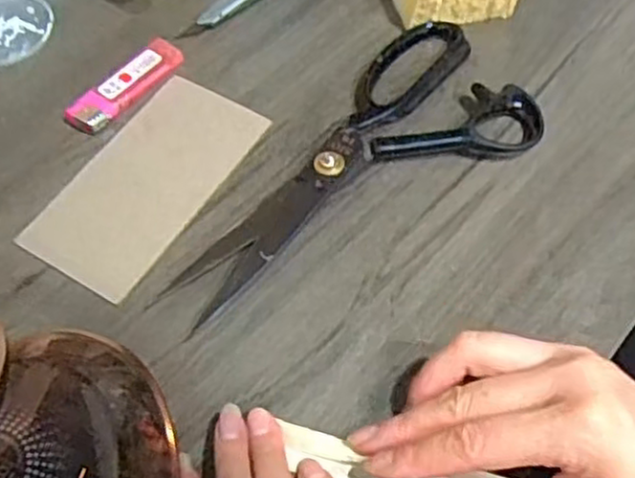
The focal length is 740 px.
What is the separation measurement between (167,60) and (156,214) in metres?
0.104

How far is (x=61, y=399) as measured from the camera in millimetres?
245

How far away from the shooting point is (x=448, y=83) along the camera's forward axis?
44.4cm

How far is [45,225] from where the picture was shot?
38.1 centimetres

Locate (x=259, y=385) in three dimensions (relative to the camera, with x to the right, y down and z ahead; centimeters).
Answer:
(-2.7, 6.8, 34.1)

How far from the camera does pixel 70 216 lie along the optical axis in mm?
386

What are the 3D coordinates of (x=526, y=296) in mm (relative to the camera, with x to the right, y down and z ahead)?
(104, 29, 371)

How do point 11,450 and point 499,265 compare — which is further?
point 499,265

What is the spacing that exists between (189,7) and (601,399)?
1.117 feet

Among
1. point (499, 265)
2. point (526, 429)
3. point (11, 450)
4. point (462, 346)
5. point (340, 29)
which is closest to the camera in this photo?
point (11, 450)

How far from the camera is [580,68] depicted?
0.459m

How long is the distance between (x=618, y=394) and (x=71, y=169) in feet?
0.965

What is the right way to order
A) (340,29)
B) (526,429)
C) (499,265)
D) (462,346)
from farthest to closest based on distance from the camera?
(340,29) > (499,265) > (462,346) > (526,429)

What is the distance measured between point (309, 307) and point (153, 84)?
168 millimetres

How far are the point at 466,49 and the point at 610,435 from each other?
26.7 centimetres

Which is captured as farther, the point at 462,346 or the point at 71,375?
the point at 462,346

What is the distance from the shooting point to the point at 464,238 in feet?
1.275

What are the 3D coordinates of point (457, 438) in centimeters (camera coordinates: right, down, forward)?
(5.3, 7.6, 28.0)

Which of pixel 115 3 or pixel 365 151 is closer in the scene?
pixel 365 151

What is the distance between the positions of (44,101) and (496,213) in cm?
26.7

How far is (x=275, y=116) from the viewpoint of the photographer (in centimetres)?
42.9

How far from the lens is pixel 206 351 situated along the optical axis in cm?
34.9

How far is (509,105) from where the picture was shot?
0.432 m
